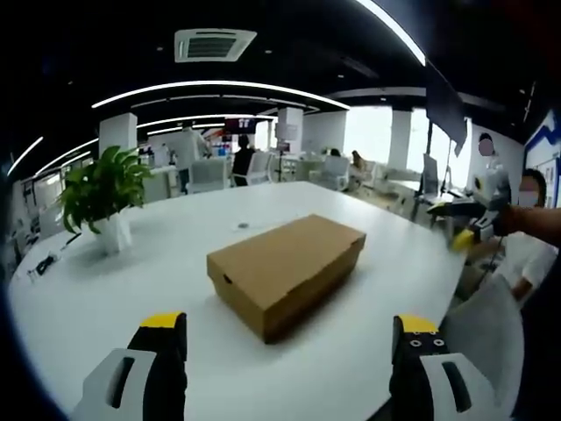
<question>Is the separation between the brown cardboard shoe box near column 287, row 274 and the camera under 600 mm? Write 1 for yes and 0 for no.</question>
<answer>1</answer>
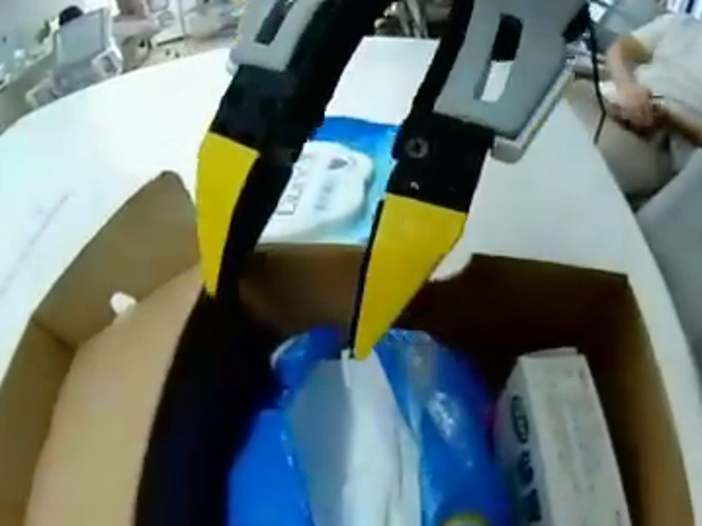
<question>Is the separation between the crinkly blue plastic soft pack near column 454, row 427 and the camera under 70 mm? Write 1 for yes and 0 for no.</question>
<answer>0</answer>
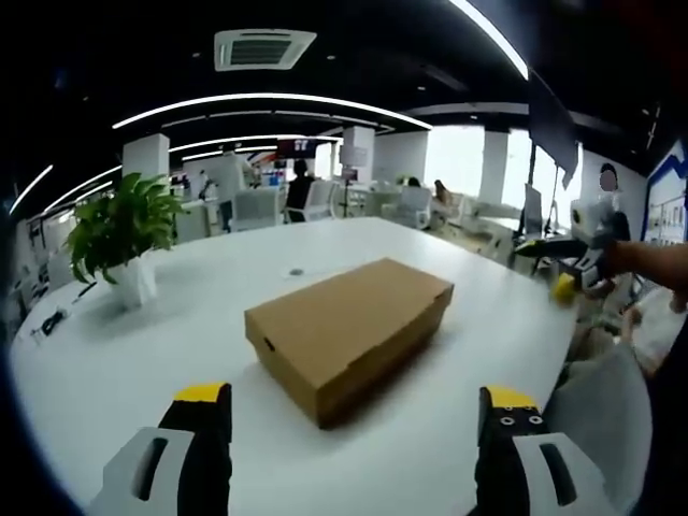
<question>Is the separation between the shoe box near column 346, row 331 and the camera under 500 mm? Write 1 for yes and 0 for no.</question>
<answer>1</answer>
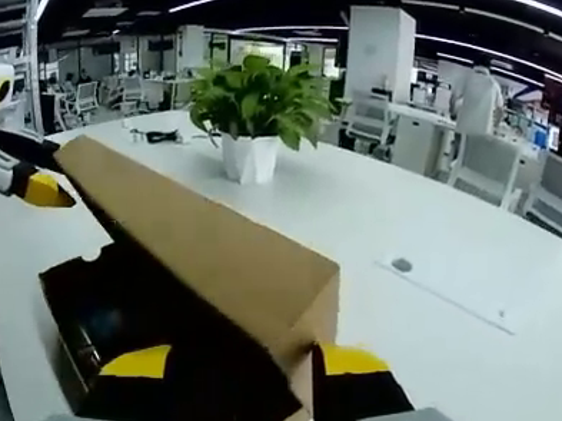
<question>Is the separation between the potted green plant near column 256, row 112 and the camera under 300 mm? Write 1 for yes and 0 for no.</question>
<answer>0</answer>
